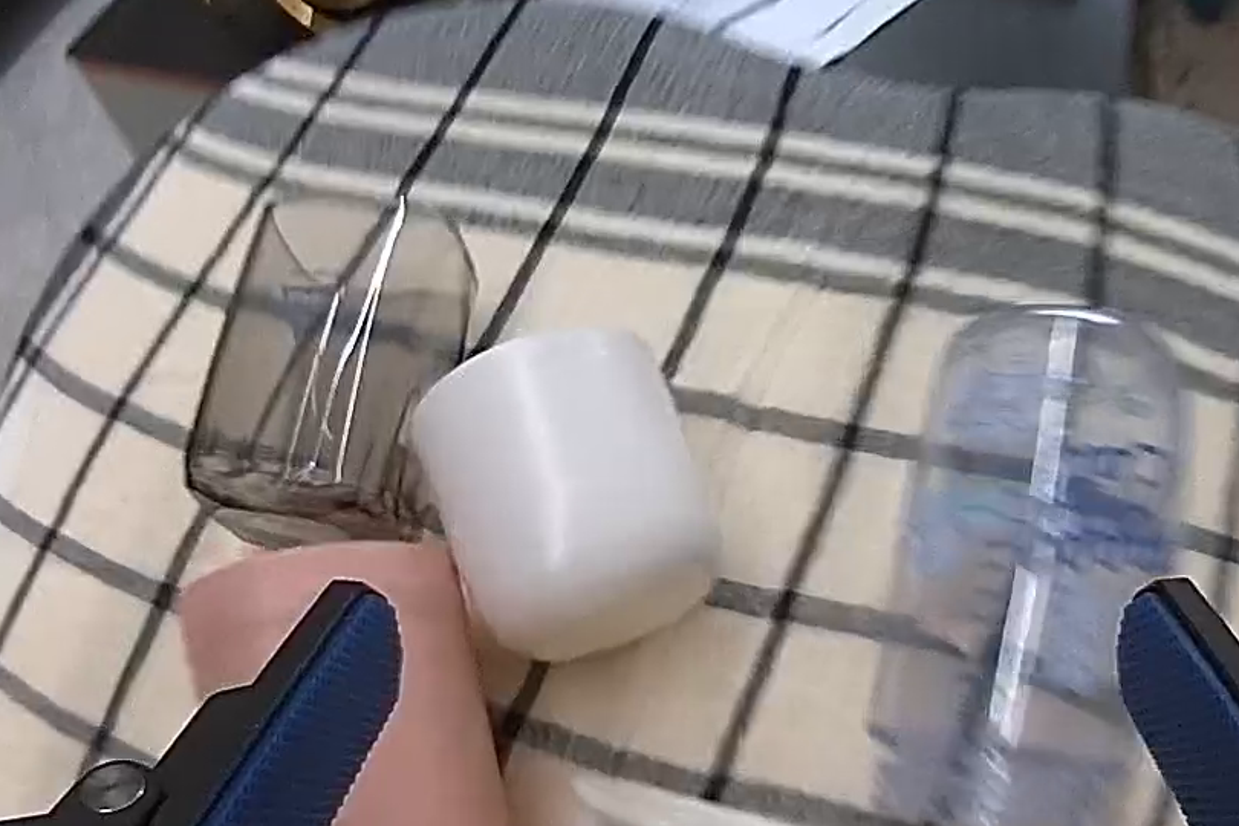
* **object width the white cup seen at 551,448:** 0.062 metres
